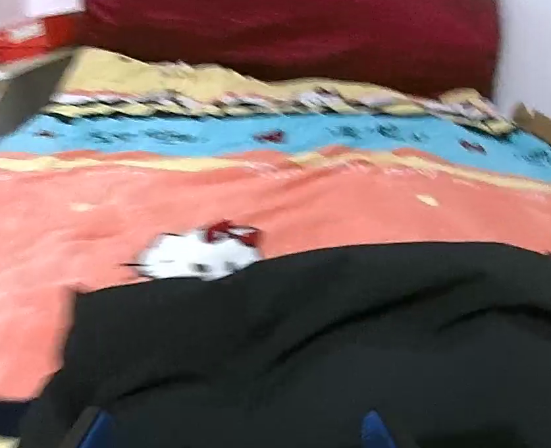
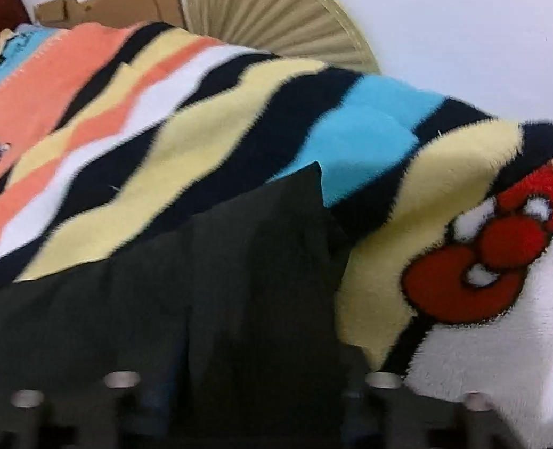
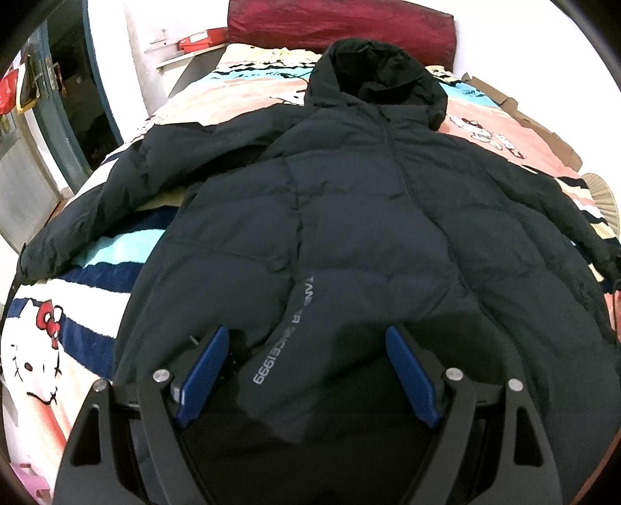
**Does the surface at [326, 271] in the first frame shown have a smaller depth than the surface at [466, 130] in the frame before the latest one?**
no

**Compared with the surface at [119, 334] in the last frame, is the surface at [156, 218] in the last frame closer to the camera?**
no

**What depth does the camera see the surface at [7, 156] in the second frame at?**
around 299mm

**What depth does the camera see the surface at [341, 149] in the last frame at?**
around 305mm

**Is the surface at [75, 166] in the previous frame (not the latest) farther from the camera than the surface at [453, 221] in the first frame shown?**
no

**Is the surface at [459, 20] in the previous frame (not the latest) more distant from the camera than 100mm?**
yes

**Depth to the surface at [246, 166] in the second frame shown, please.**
around 173mm

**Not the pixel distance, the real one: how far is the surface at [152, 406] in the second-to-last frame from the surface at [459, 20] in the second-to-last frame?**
around 286mm

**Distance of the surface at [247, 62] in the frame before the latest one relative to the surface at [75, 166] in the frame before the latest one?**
around 150mm

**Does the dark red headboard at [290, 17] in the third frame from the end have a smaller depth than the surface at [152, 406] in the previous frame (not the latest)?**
no

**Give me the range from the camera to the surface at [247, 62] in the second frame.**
around 217mm

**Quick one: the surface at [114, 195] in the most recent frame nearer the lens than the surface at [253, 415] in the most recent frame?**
no

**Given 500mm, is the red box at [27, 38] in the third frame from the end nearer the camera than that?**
no

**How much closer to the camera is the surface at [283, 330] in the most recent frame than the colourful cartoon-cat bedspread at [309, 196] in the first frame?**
487mm

